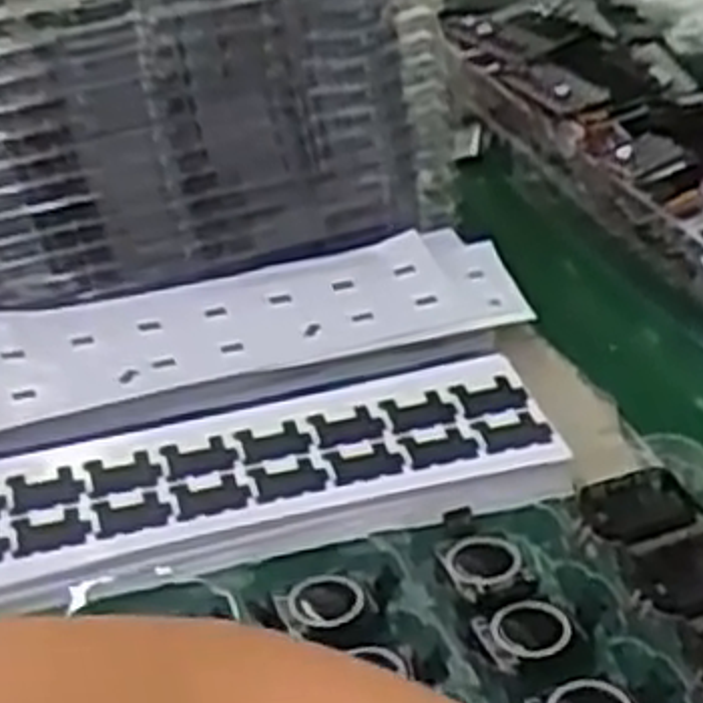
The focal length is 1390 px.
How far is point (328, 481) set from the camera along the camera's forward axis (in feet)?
1.883

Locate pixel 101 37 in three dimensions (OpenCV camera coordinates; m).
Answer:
(-0.118, -0.147, 0.675)

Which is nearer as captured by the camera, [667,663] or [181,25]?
[667,663]

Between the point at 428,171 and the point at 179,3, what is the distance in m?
0.155

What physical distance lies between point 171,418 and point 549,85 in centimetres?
41.8

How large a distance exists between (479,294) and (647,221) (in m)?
0.139

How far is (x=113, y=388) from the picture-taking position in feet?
2.117

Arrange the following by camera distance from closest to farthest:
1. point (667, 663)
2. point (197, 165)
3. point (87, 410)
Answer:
point (667, 663), point (87, 410), point (197, 165)

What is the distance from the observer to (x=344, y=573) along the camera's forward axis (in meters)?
0.527

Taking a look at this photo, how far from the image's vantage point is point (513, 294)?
679mm

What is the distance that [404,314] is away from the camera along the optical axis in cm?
68.3

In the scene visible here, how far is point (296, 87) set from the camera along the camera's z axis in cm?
71.4

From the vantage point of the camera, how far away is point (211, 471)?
1.925 feet

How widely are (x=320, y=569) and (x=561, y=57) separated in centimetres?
51.1

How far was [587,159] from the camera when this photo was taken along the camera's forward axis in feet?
2.678

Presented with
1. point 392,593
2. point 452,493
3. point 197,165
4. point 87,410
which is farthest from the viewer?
point 197,165

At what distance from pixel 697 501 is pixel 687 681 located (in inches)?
4.28

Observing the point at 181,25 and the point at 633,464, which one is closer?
the point at 633,464

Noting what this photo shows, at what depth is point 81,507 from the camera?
0.575m

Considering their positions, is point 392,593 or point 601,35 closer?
point 392,593

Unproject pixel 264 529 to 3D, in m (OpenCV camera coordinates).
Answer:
(-0.035, 0.072, 0.554)

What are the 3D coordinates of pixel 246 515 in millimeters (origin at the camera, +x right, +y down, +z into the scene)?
(-43, 66, 560)

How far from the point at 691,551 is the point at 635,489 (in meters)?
0.046
